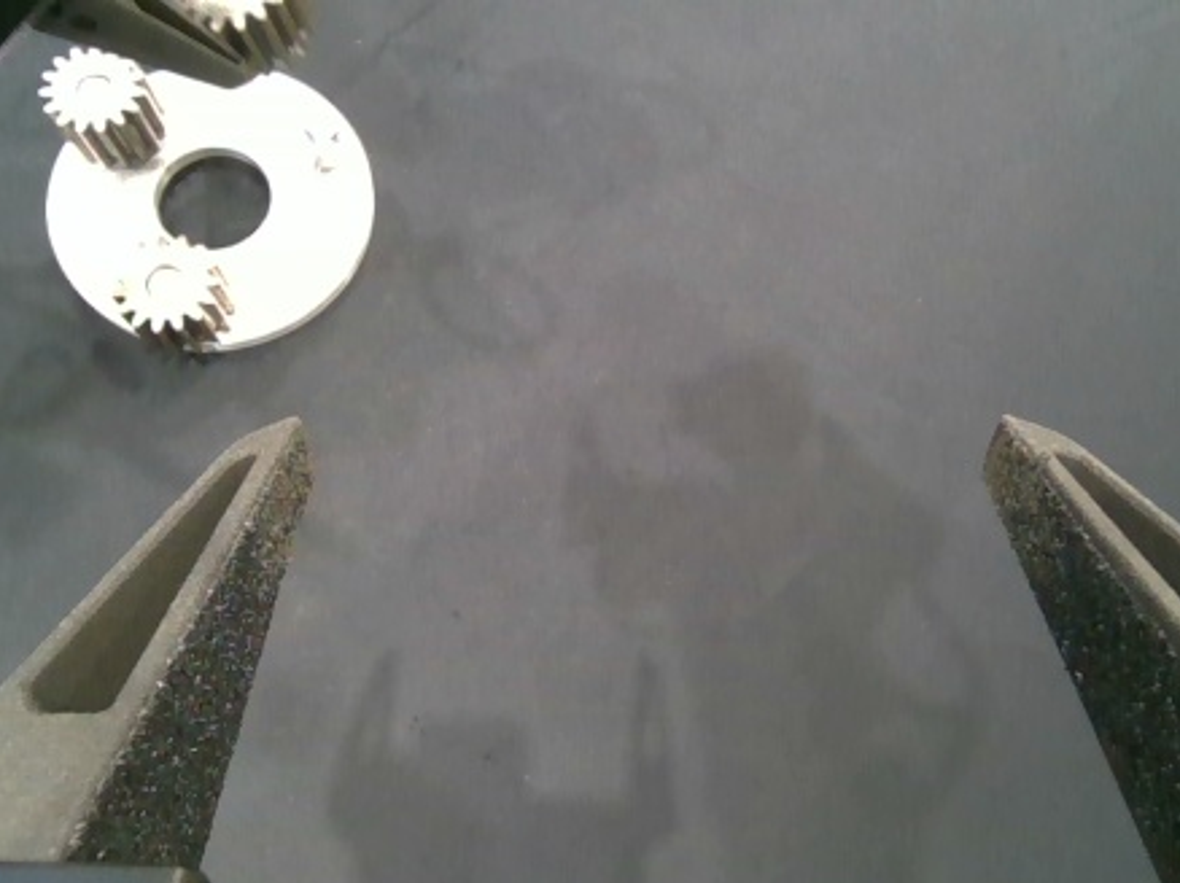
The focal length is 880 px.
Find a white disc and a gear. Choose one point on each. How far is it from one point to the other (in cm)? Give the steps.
White disc: pixel (265, 122), depth ≈ 39.1 cm
Gear: pixel (103, 109), depth ≈ 36.0 cm
Gap in the image plane ≈ 5.7 cm
Depth gap = 39.1 − 36.0 = 3.1 cm
Total distance = √(gap in the image plane² + depth gap²) = √(5.7² + 3.1²) = 6.5 cm
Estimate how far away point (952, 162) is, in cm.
43.2
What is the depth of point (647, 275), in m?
0.402
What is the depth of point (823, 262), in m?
0.412
